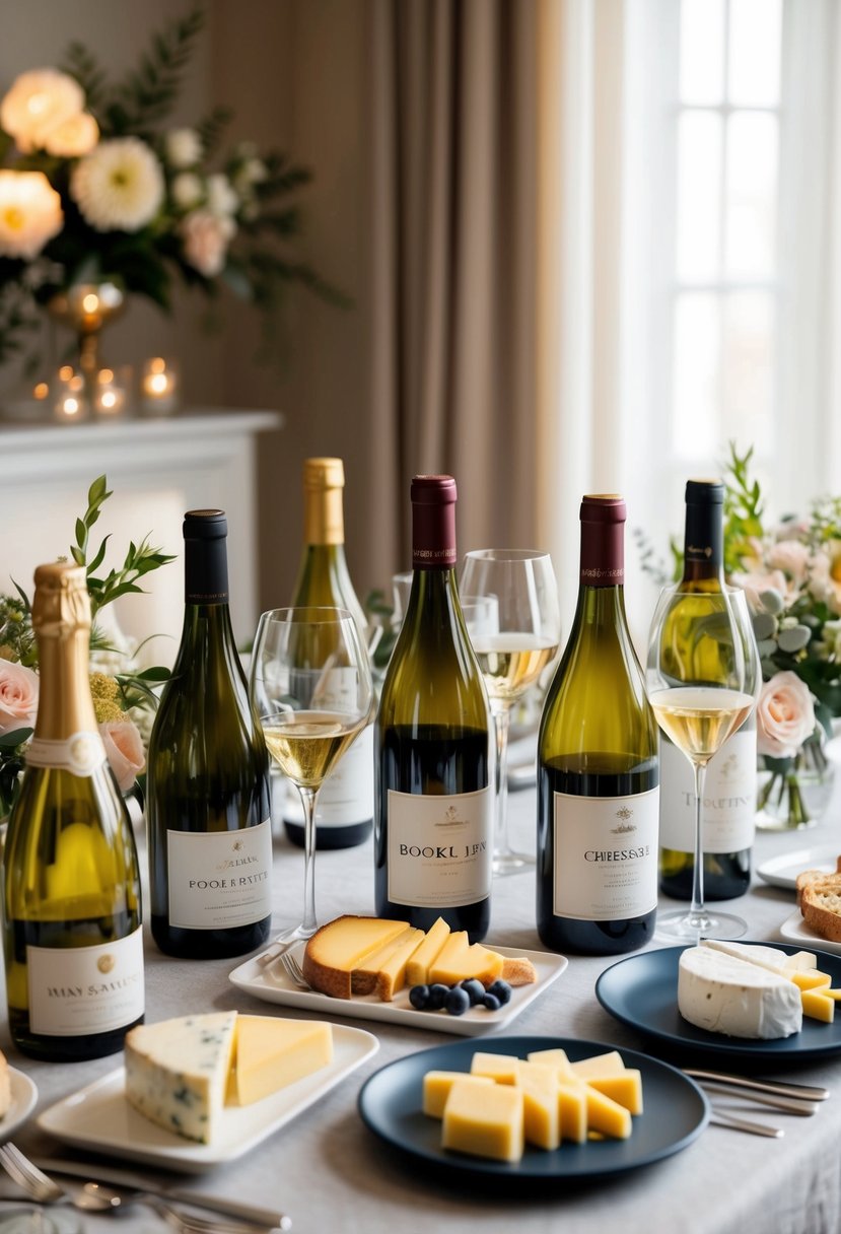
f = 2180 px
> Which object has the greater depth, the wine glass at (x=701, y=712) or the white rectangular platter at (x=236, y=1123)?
the wine glass
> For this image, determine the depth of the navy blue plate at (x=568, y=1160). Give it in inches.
~46.8 in
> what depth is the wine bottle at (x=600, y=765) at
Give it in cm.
~147.5 cm
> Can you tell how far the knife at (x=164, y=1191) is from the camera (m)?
~1.178 m
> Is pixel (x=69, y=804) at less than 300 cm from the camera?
yes
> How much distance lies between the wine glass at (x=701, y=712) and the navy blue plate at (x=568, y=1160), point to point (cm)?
~39.4 cm
